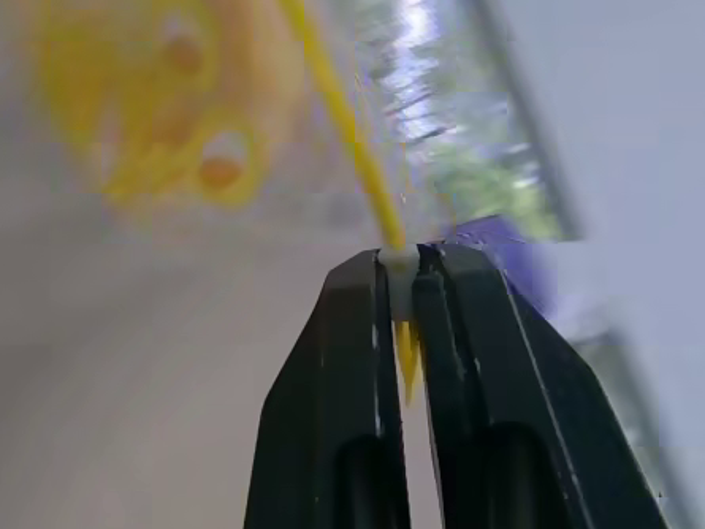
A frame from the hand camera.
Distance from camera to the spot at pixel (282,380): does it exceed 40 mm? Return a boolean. true
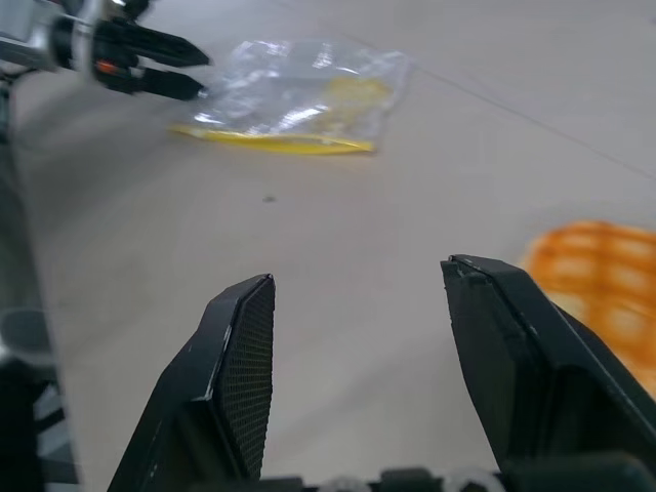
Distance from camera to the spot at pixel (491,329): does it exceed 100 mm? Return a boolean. false
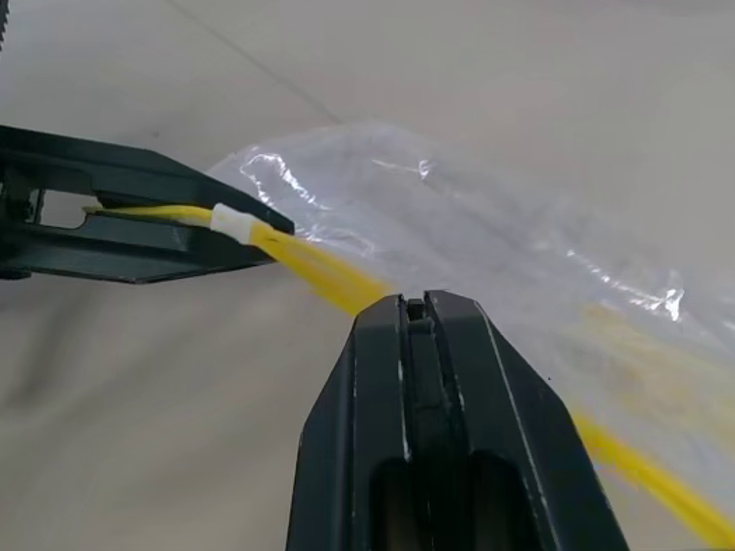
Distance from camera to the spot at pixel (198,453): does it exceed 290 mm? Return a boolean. false
